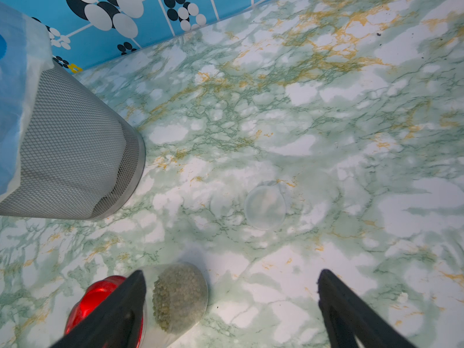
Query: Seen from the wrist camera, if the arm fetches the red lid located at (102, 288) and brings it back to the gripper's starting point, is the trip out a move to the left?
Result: yes
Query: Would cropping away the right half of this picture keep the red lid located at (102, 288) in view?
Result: yes
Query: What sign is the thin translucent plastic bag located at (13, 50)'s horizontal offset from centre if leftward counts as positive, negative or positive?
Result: positive
